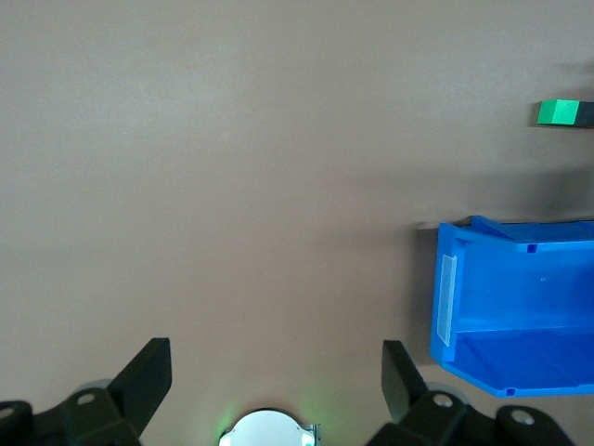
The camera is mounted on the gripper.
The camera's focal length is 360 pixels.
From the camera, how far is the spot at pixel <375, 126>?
Around 57 cm.
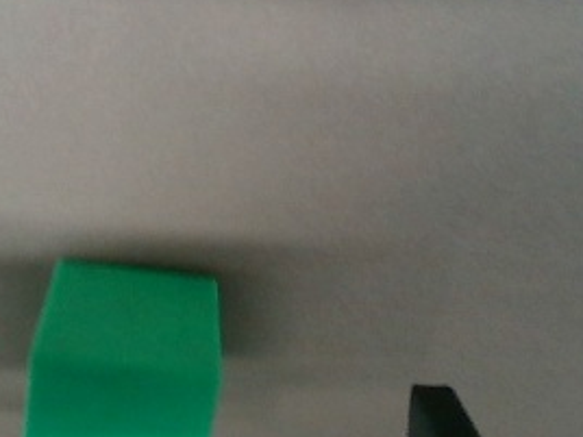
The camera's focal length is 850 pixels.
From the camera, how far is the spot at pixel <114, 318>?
Around 17 cm.
